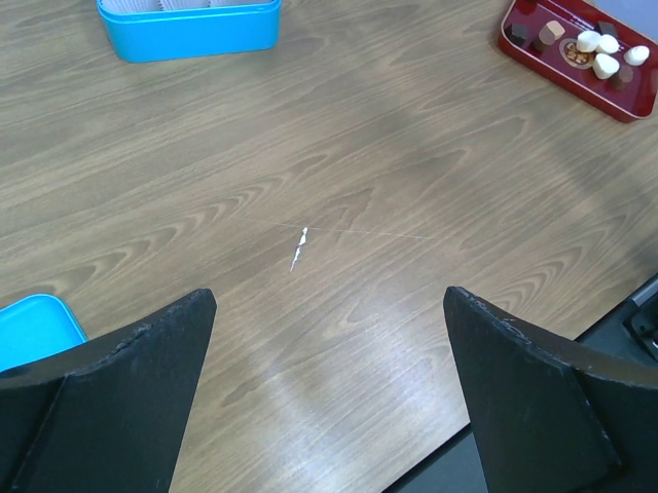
Is the thin white scratch located at (302, 240) right of the gripper or left of it? Reply in plain English. The lateral correction needed for the thin white scratch located at (302, 240) is to the left.
distance from camera to the thin white scratch located at (302, 240)? Give it in centimetres. Reply in plain English. Measured from the camera, the thin white scratch located at (302, 240) is 41.3 cm away.
